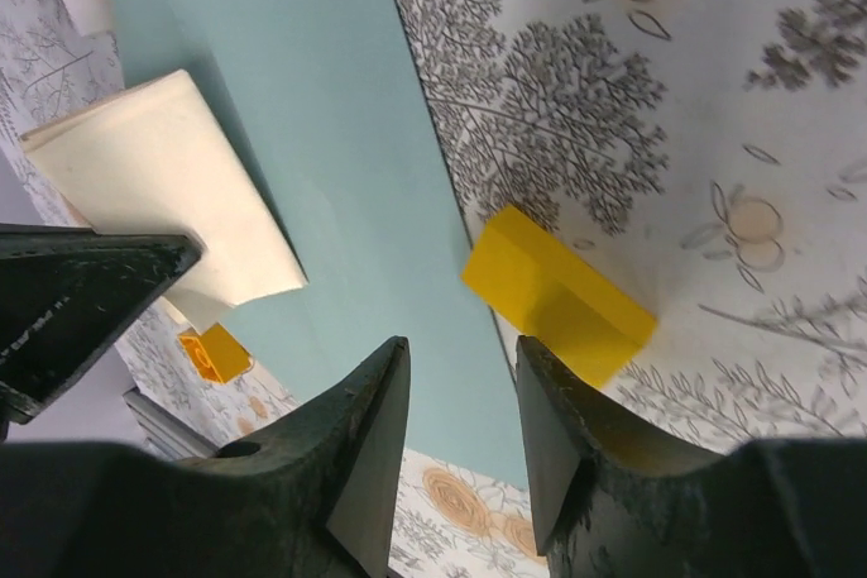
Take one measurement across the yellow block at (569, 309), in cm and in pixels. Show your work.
Physical span ≈ 4.9 cm
Endpoints: (479, 238), (630, 358)
Apparent span = √((630 − 479)² + (358 − 238)²) = 193 px
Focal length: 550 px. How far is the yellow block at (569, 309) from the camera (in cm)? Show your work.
Distance from the camera = focal length × physical span / apparent span = 550 × 4.9 / 193 = 14.0 cm
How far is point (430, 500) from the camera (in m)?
0.268
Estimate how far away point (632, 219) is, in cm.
12.9
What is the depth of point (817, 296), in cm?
11.2
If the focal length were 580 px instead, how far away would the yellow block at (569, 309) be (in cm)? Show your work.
Distance from the camera = focal length × physical span / apparent span = 580 × 4.9 / 193 = 14.7 cm
